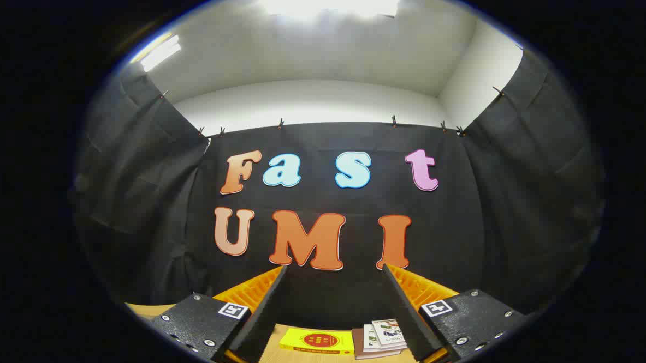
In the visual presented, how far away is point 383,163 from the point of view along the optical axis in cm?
94.5

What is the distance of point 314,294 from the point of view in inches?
25.88

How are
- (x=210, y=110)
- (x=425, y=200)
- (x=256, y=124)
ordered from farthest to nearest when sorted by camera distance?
(x=210, y=110) → (x=256, y=124) → (x=425, y=200)

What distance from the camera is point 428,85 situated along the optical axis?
1.803 meters

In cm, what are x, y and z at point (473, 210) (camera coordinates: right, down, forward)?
(81.7, 16.7, 71.4)

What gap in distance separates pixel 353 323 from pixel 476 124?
1.474 metres

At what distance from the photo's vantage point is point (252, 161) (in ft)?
3.683

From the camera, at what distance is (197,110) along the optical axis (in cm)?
192.9

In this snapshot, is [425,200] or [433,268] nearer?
[433,268]

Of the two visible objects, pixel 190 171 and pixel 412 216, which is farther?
pixel 190 171

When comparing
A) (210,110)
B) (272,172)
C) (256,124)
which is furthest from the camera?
(210,110)

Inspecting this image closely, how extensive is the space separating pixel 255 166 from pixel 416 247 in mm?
1062

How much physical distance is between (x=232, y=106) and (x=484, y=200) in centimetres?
266.6

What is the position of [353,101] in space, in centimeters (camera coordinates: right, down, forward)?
(32.3, -103.3, 180.6)

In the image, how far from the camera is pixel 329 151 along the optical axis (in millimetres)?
1047

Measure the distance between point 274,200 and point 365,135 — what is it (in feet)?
2.289

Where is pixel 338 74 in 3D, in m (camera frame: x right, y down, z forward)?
(0.173, -1.609, 1.934)

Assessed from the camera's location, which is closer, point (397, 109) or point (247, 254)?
point (247, 254)

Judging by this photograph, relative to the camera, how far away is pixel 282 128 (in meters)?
1.232

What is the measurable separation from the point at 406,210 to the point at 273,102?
6.205 ft

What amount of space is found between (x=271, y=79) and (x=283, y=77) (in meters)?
0.178

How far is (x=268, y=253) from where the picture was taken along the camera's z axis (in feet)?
2.636

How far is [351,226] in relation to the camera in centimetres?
79.8
